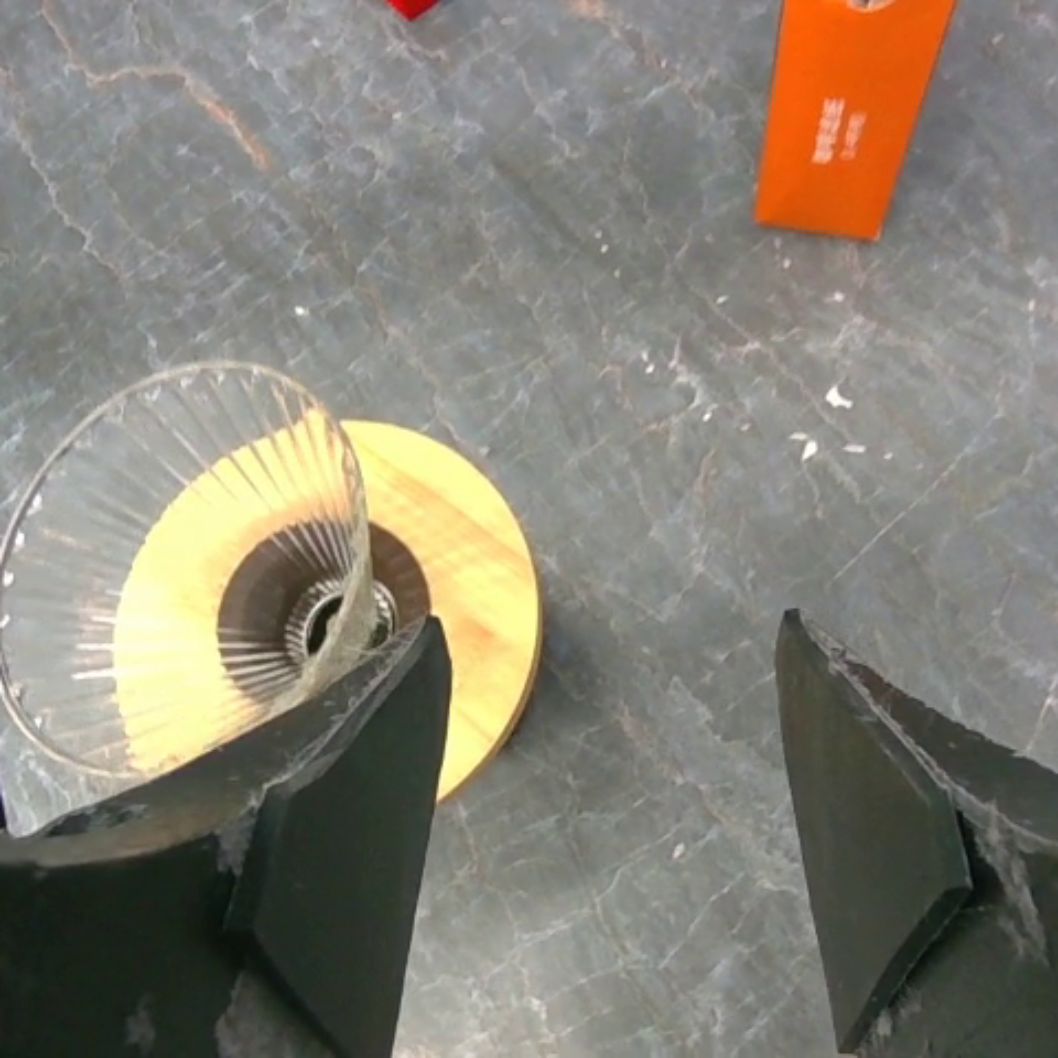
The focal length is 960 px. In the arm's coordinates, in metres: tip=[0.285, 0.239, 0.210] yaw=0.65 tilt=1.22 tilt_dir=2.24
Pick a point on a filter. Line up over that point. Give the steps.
Filter: at (181, 583)
Where the gripper would land: (636, 762)
Error right in the picture ≈ -0.125 m
Error up in the picture ≈ 0.040 m
Picture right, in the arm's axes = (cos(yaw), sin(yaw)) = (cos(0.65), sin(0.65)) = (0.796, 0.605)
Picture up, in the arm's axes = (-sin(yaw), cos(yaw)) = (-0.605, 0.796)
Move = error right · picture right + error up · picture up = -0.125 · (0.796, 0.605) + 0.040 · (-0.605, 0.796) = (-0.124, -0.044) m
New position = tip + move = (0.285, 0.239) + (-0.124, -0.044) = (0.161, 0.195) m
Length of the move = √((-0.124)² + (-0.044)²) = 0.132 m
Lined up to begin with (within 0.02 m)? 0.132 ≥ 0.02, so no
